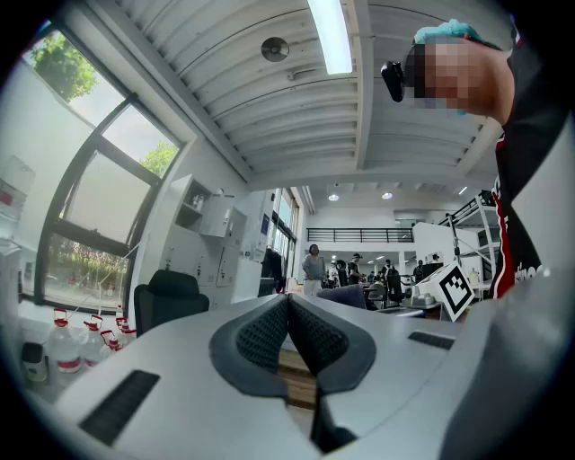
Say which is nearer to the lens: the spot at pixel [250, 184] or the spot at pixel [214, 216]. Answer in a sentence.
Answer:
The spot at pixel [214, 216] is in front.
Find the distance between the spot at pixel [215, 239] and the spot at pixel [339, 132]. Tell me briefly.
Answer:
Just about 2.05 metres.
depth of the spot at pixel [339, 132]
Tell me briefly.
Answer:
Close to 1.57 metres.
